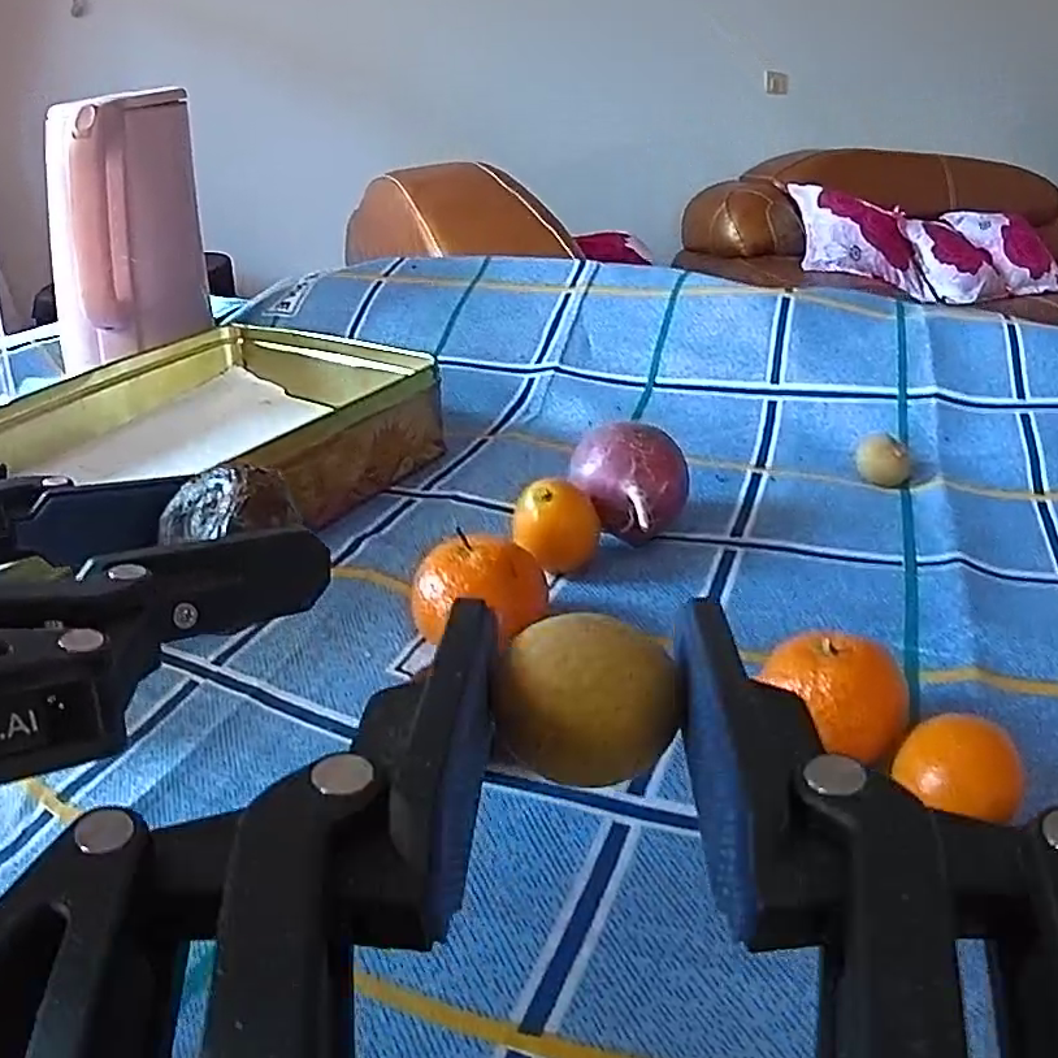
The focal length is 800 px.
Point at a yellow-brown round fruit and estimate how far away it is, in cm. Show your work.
Position in the image: (580, 692)
Endpoints: (500, 658), (669, 742)
Apparent span = sqrt((669 - 500)^2 + (742 - 658)^2) = 189 px
Actual span ≈ 2.6 cm
Depth = focal length * actual span / apparent span = 800 * 2.6 / 189 = 11.0 cm
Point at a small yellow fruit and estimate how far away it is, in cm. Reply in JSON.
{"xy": [883, 463], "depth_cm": 39.0}
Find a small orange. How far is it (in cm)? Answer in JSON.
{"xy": [955, 762], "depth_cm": 17.8}
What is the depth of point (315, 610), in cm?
29.2
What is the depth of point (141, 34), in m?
2.10
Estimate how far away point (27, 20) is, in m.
1.93
